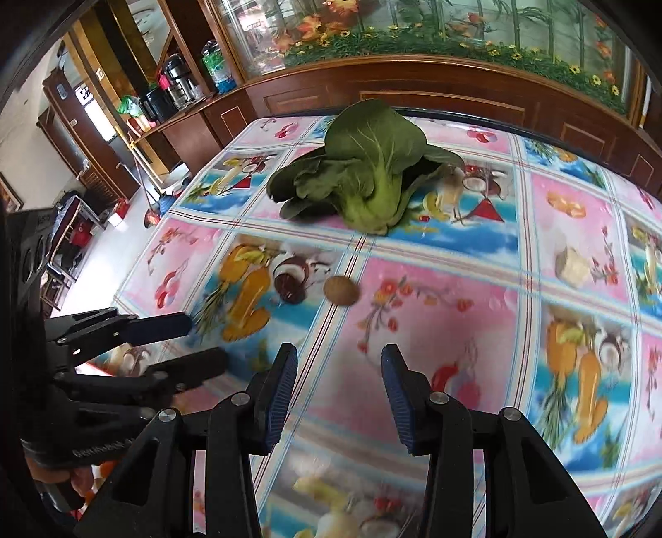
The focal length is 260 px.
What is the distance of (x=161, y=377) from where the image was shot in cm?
9.4

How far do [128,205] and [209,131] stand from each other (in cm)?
239.4

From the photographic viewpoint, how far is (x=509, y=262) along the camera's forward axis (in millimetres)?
171

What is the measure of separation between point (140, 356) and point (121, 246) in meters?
2.64

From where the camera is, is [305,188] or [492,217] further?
[492,217]

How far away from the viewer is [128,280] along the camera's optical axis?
257mm

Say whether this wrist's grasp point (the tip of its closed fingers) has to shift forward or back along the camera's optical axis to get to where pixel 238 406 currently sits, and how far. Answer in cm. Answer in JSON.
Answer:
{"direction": "back", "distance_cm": 5.5}

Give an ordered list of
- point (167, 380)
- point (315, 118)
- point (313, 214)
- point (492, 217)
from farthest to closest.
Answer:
point (315, 118) → point (313, 214) → point (492, 217) → point (167, 380)

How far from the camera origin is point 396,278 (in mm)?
188

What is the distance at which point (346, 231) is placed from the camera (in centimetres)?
22.1

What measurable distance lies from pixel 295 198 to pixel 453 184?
15.4 centimetres

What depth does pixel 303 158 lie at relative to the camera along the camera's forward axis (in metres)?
0.15

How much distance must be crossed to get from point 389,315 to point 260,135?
374 mm

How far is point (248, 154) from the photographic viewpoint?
343 mm

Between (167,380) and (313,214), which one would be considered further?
(313,214)

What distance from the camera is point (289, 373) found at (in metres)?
0.11

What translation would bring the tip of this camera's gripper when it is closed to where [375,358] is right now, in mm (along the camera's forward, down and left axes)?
(33, 12, -24)

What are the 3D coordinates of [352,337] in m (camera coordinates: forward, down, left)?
(0.173, 0.036, -0.010)

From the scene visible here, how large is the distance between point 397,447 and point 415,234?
0.533ft

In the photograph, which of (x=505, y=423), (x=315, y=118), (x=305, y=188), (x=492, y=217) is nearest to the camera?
(x=505, y=423)

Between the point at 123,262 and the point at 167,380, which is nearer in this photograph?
the point at 167,380

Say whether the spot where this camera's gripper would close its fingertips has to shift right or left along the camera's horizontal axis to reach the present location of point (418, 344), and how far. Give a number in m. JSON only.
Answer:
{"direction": "right", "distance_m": 0.053}

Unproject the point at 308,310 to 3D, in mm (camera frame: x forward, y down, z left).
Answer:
(191, 19, 22)

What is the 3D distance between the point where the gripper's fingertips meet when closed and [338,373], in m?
0.04

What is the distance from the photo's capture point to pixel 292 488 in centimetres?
12.7

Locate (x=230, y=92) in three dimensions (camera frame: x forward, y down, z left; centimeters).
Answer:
(88.0, -91.9, 51.2)

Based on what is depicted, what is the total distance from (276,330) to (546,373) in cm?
20.3
